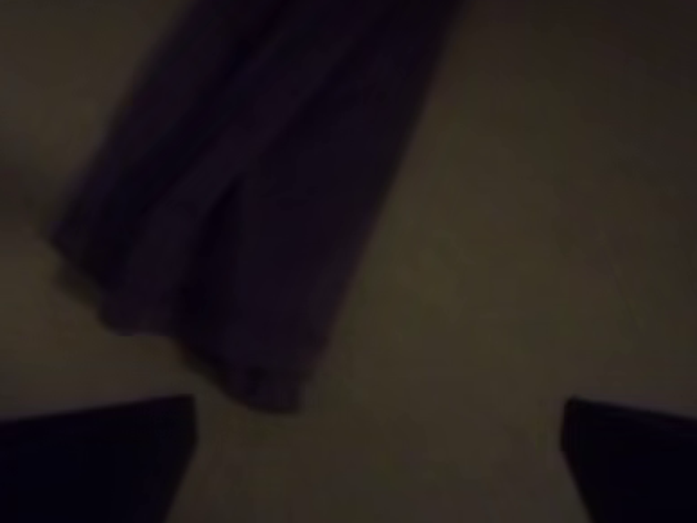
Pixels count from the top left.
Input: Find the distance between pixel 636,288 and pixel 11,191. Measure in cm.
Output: around 30.8 cm
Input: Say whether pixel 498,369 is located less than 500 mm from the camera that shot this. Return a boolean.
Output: true
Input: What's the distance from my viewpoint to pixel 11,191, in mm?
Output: around 285 mm
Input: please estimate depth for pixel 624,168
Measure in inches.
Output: around 10.6 in
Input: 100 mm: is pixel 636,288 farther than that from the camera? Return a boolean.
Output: true
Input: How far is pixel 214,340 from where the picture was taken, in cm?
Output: around 24.1 cm
